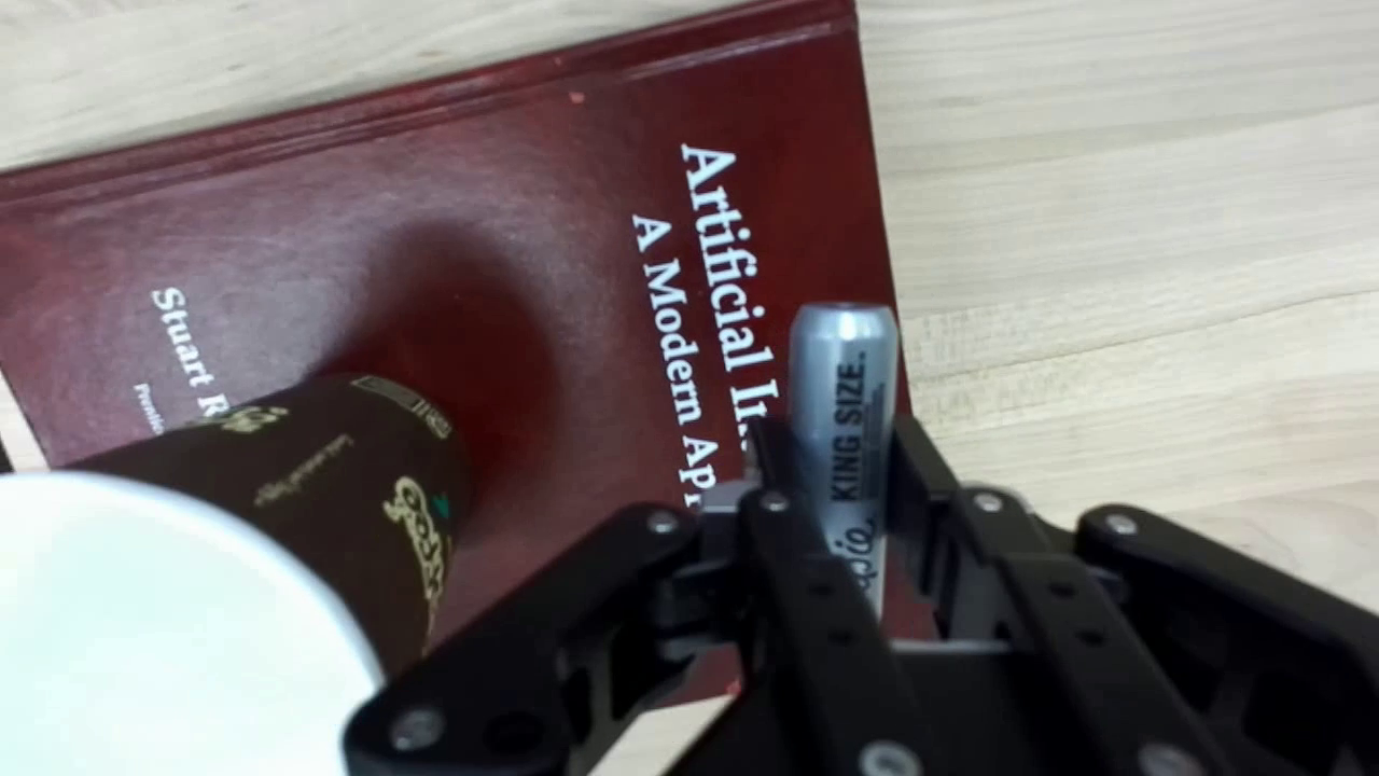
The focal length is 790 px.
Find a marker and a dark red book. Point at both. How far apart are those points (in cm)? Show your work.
Marker: at (845, 341), depth ≈ 15.2 cm
Dark red book: at (539, 233), depth ≈ 20.8 cm
Difference across the image ≈ 7.7 cm
Depth difference = 20.8 − 15.2 = 5.6 cm
Straight-line distance = √(difference across the image² + depth difference²) = √(7.7² + 5.6²) = 9.5 cm
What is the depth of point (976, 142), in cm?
24.1
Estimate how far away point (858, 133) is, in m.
0.203
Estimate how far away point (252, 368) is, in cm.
21.6
